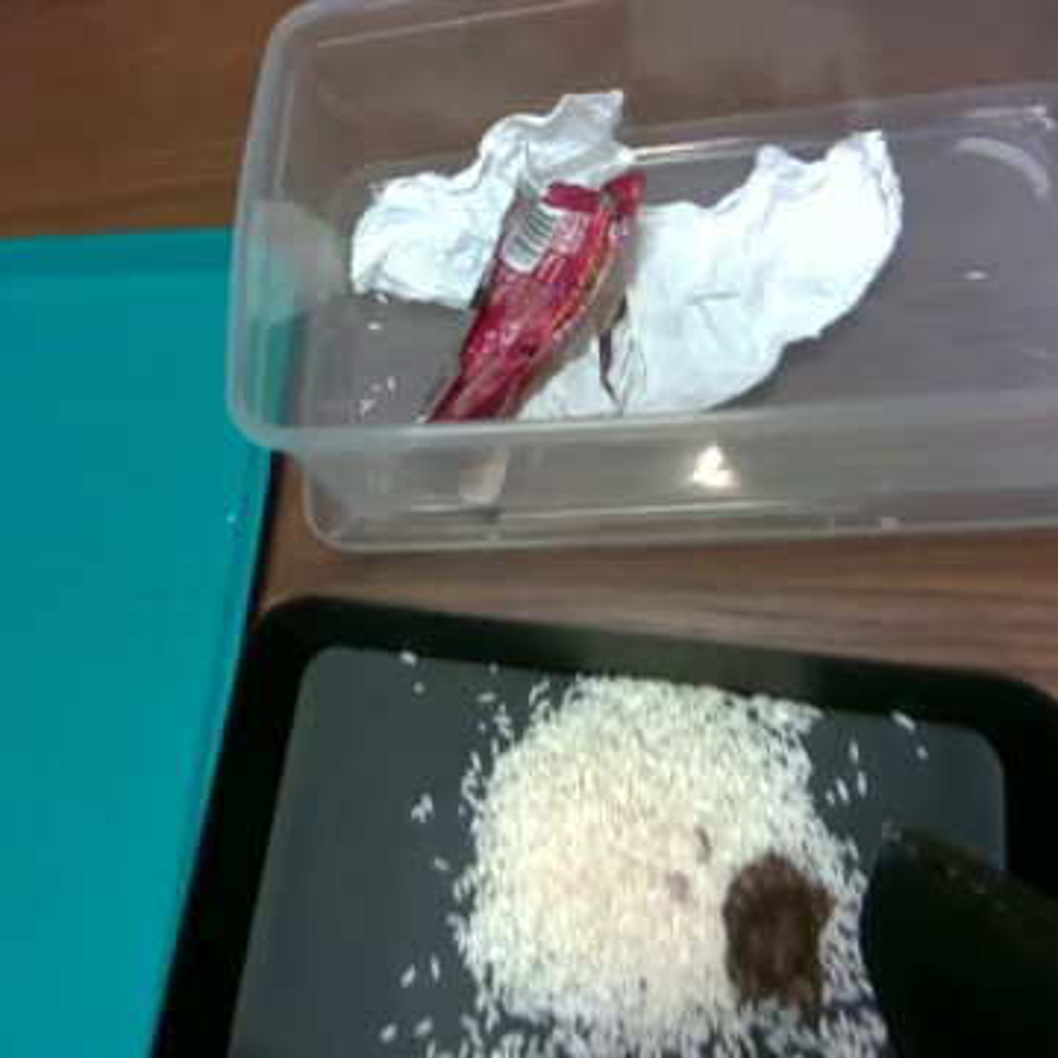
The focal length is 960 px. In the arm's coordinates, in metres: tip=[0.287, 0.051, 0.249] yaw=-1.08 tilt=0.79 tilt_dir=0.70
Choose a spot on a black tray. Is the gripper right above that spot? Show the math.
Black tray: at (994, 730)
Where the gripper would land: (556, 869)
Error right in the image: about 0.143 m
Error up in the image: about 0.044 m
Image right, in the arm's axes = (cos(yaw), sin(yaw)) = (cos(-1.08), sin(-1.08)) = (0.471, -0.882)
Image up, in the arm's axes = (-sin(yaw), cos(yaw)) = (0.882, 0.471)
Move = error right * image right + error up * image up = 0.143 * (0.471, -0.882) + 0.044 * (0.882, 0.471) = (0.106, -0.105) m
Target = tip + move = (0.287, 0.051) + (0.106, -0.105) = (0.393, -0.054) m
Distance to move = sqrt(0.106^2 + (-0.105)^2) = 0.149 m
Lined up (within 0.02 m)? 0.149 >= 0.02, so no
